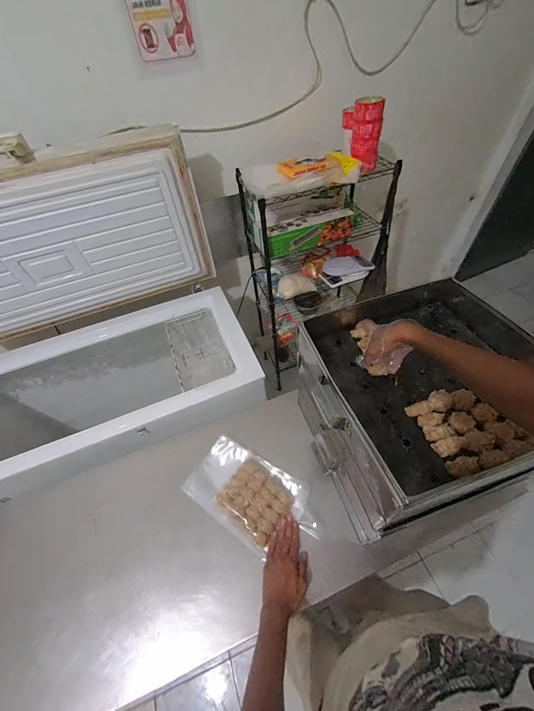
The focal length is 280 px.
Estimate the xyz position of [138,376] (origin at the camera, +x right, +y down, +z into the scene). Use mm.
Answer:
(-643, 104, 1411)

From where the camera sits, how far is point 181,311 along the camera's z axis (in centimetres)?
125.8

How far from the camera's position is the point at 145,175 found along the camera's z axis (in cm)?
89.9

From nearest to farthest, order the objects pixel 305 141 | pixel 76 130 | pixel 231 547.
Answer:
1. pixel 231 547
2. pixel 76 130
3. pixel 305 141

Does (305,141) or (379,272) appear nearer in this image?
(305,141)

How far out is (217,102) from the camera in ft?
3.248

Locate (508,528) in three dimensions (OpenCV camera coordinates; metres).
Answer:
(1.057, 0.760, 1.237)

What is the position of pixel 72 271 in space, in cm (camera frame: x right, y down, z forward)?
(-71.0, -30.6, 103.0)

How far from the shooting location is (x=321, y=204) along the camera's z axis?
3.754 feet

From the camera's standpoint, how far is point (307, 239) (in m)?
1.157

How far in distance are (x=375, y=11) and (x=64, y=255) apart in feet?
4.474

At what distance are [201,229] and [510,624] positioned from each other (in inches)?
80.33

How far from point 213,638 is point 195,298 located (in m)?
1.093

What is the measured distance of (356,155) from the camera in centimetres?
99.9

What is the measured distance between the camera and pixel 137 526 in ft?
2.502

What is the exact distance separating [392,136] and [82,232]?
1727 mm

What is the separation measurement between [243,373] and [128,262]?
653 millimetres

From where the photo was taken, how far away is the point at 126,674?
0.574 metres

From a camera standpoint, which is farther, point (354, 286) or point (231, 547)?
point (354, 286)

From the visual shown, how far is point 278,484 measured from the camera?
28.95 inches

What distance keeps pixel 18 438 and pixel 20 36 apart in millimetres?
1349

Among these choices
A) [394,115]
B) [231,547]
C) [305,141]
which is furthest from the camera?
[394,115]

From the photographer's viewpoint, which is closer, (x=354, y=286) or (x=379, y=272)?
(x=379, y=272)
